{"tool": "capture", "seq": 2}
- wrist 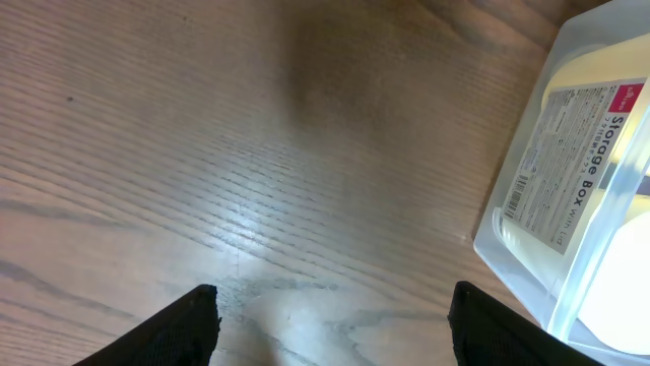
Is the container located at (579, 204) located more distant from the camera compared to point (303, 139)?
no
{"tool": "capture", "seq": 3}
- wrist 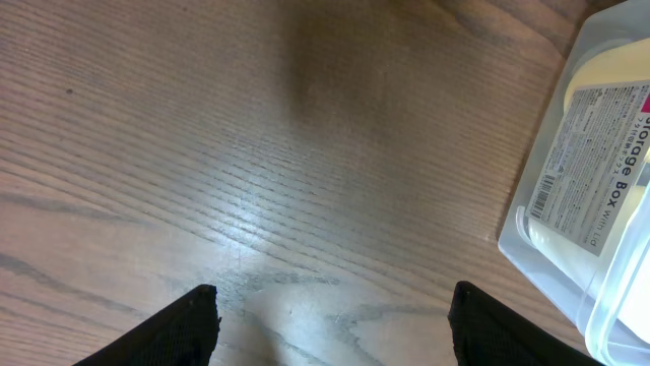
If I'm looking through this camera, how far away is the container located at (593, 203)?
16.2 centimeters
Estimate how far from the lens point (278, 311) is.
24.2 centimeters
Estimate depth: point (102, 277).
22.6 centimeters
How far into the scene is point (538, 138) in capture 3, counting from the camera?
22.0 centimeters
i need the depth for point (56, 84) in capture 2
19.5 centimeters
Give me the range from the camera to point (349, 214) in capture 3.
22.6 centimeters
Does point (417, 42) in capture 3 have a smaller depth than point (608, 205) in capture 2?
no
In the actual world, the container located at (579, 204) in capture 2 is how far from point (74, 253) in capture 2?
29.3 centimeters
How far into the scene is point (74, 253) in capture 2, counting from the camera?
22.0 centimeters
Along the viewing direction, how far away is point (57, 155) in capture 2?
20.4 centimeters
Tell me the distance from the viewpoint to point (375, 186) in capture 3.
22.3 centimeters
